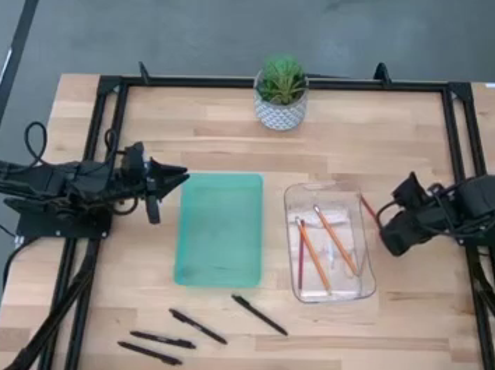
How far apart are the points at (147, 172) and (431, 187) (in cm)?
59.1
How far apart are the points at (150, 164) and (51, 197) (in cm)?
19.4
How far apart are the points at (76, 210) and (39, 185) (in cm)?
10.0
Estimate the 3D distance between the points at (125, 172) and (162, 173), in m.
0.092
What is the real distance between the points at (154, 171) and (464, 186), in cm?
59.1
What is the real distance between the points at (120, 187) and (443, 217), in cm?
59.8
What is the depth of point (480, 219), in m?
0.746
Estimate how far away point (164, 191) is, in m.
0.911
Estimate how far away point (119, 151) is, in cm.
85.7
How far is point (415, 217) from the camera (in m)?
0.771
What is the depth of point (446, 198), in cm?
78.6
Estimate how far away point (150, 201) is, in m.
0.840
